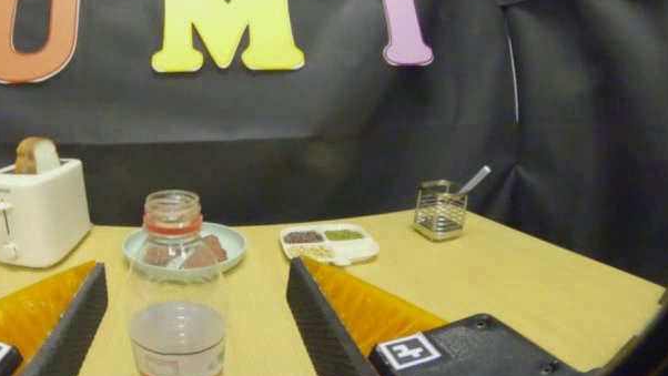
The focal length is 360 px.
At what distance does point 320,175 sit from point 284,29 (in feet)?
1.274

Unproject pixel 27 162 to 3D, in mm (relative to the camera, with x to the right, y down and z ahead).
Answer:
(-462, -28, 412)

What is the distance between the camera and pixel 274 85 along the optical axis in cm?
75.1

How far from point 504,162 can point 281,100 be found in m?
0.755

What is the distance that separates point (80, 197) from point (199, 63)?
40.3cm

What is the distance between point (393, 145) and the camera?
2.963 feet

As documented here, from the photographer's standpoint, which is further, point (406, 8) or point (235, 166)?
point (406, 8)

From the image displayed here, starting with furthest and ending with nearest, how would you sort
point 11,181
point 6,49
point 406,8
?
point 406,8 → point 6,49 → point 11,181

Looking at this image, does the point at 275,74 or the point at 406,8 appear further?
the point at 406,8

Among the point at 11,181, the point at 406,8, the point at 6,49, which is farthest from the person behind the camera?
the point at 406,8

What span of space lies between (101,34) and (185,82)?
0.756 feet

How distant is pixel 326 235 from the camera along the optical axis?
643 millimetres

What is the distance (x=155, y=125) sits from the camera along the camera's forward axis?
0.662m

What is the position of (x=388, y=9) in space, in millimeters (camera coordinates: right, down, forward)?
(181, -506, 843)

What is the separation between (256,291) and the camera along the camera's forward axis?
1.410 ft

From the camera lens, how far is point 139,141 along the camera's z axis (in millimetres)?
652

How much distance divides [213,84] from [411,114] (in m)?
0.501

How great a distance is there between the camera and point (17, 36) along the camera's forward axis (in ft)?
1.642

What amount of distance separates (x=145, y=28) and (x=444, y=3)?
0.841 meters

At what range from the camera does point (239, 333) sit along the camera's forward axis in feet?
1.106

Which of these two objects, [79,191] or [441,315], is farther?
[79,191]

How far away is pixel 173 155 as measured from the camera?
2.247 ft

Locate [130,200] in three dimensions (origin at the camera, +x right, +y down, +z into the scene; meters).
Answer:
(-0.413, 0.040, 0.667)
